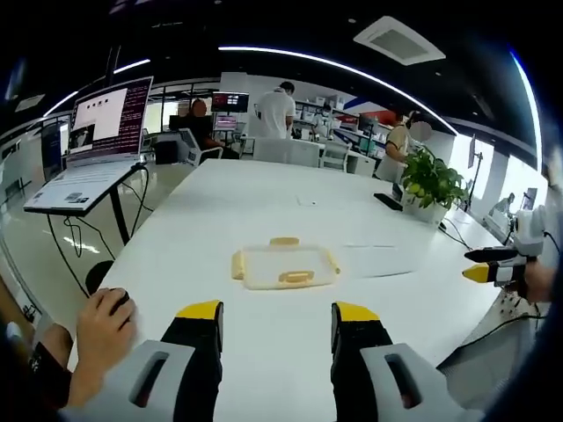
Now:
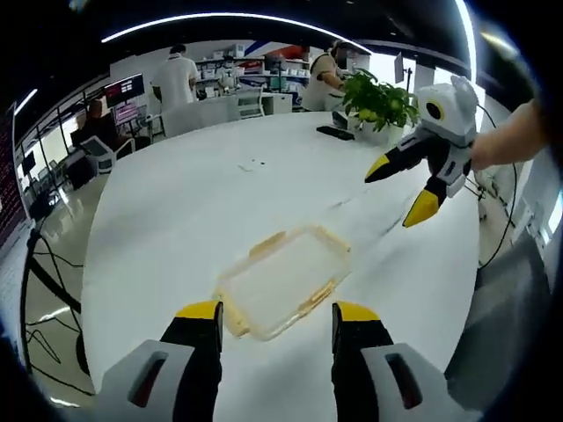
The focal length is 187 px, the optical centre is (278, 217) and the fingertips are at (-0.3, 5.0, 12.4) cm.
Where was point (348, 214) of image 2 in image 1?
[355, 254]
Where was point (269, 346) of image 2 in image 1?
[249, 292]
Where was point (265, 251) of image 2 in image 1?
[280, 246]
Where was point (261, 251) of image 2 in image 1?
[277, 245]
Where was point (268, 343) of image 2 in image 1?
[251, 291]
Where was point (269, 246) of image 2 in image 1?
[284, 245]
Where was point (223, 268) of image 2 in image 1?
[248, 244]
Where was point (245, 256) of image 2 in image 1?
[266, 244]
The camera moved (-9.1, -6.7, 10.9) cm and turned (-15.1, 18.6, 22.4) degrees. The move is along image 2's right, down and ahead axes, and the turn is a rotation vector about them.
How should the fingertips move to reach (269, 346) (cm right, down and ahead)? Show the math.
Match in image 1: (249, 292)
Lens distortion: too large to triangulate
Depth by eye ≈ 16.9 cm
Right of the camera ≈ -1.0 cm
Down from the camera ≈ 14.2 cm
Offset = (right, down, depth) - fingertips = (-1.0, 14.2, 16.9) - (-0.3, 5.0, 12.4) = (-0.7, 9.2, 4.5) cm
Between the fingers? no
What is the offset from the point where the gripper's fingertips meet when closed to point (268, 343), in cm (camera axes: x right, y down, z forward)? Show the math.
Match in image 1: (251, 291)
Lens distortion: too large to triangulate
Depth by eye ≈ 17.2 cm
Right of the camera ≈ -1.1 cm
Down from the camera ≈ 13.9 cm
Offset = (right, down, depth) - fingertips = (-1.1, 13.9, 17.2) - (-0.3, 5.0, 12.4) = (-0.8, 8.9, 4.8) cm
Between the fingers? no
